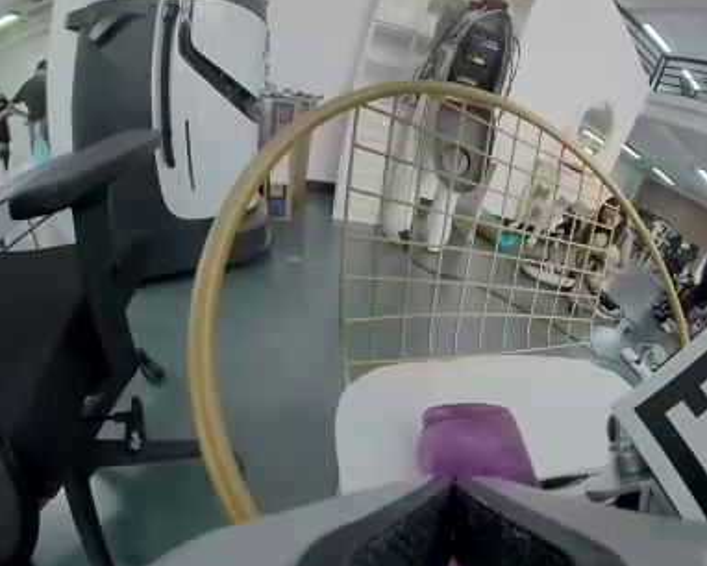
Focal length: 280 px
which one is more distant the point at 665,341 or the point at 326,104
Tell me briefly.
It would be the point at 665,341.
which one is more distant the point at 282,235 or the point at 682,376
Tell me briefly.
It would be the point at 282,235.
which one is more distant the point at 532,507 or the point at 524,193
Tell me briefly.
It would be the point at 524,193.
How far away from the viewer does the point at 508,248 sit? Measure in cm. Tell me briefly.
I'd say 191.3 cm.
